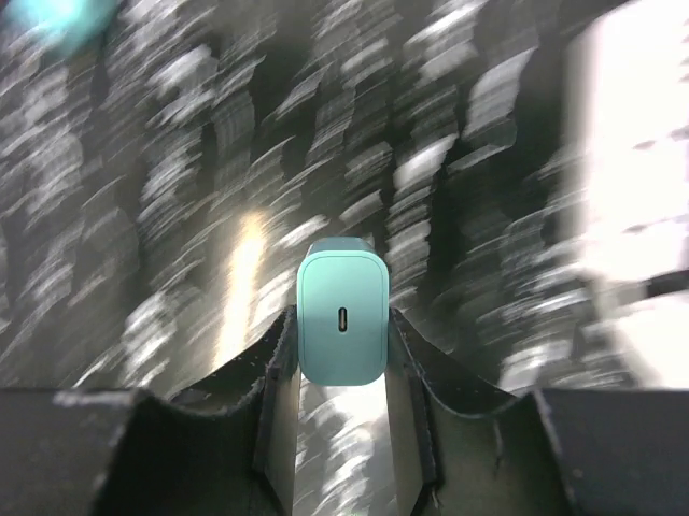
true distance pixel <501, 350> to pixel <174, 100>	0.303 m.
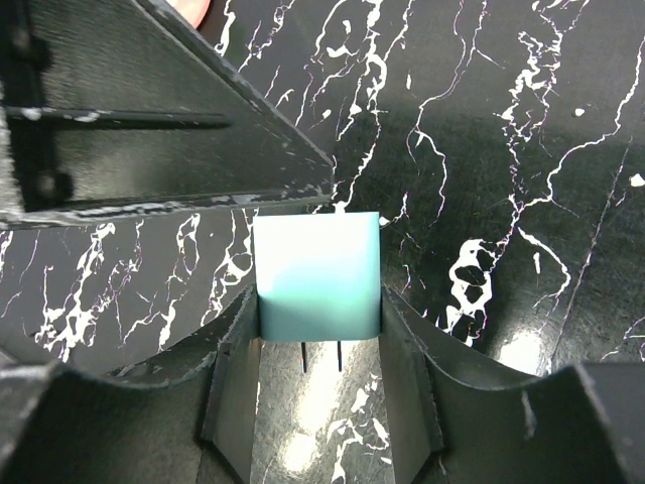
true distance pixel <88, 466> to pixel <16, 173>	0.067 m.
